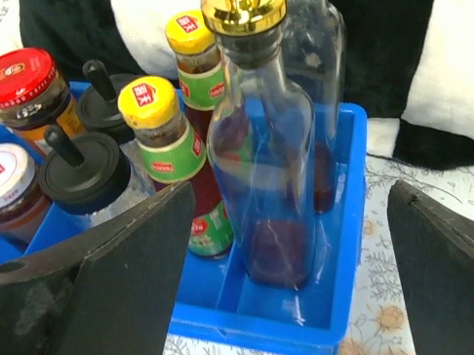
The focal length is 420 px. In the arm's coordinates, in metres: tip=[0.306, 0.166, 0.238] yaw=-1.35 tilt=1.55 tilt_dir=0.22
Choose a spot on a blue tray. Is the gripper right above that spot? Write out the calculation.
Blue tray: at (276, 333)
Where the gripper would land: (316, 346)
Error right in the image ≈ -0.022 m
Error up in the image ≈ -0.009 m (as if seen from straight overhead; perspective puts the point's pixel above the landing spot)
Image right, in the arm's axes = (cos(yaw), sin(yaw)) = (cos(-1.35), sin(-1.35)) = (0.219, -0.976)
Image up, in the arm's axes = (-sin(yaw), cos(yaw)) = (0.976, 0.219)
Move = error right × image right + error up × image up = -0.022 × (0.219, -0.976) + (-0.009) × (0.976, 0.219) = (-0.014, 0.020) m
Target = tip + move = (0.306, 0.166) + (-0.014, 0.020) = (0.292, 0.186) m
Distance to move = √((-0.014)² + 0.020²) = 0.024 m
Lined up (within 0.02 m)? 0.024 ≥ 0.02, so no
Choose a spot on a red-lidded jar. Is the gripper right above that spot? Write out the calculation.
Red-lidded jar: at (18, 85)
Where the gripper would land: (316, 346)
Error right in the image ≈ -0.225 m
Error up in the image ≈ 0.163 m
Image right, in the arm's axes = (cos(yaw), sin(yaw)) = (cos(-1.35), sin(-1.35)) = (0.219, -0.976)
Image up, in the arm's axes = (-sin(yaw), cos(yaw)) = (0.976, 0.219)
Move = error right × image right + error up × image up = -0.225 × (0.219, -0.976) + 0.163 × (0.976, 0.219) = (0.110, 0.255) m
Target = tip + move = (0.306, 0.166) + (0.110, 0.255) = (0.416, 0.421) m
Distance to move = √(0.110² + 0.255²) = 0.278 m
Lined up (within 0.02 m)? 0.278 ≥ 0.02, so no
